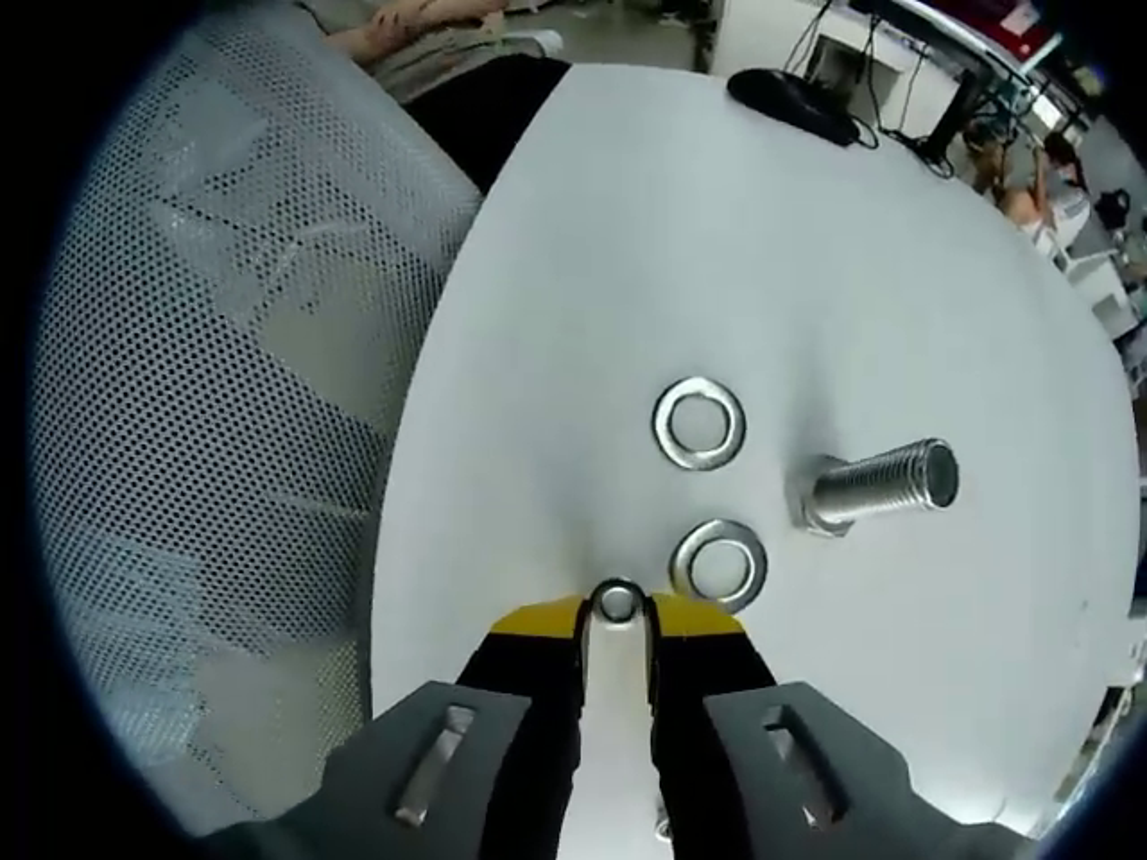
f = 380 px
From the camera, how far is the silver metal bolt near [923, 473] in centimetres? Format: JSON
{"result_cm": 6.7}
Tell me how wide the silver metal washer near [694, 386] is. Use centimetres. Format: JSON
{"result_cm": 3.6}
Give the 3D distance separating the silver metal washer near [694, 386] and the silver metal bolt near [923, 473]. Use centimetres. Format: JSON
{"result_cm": 9.1}
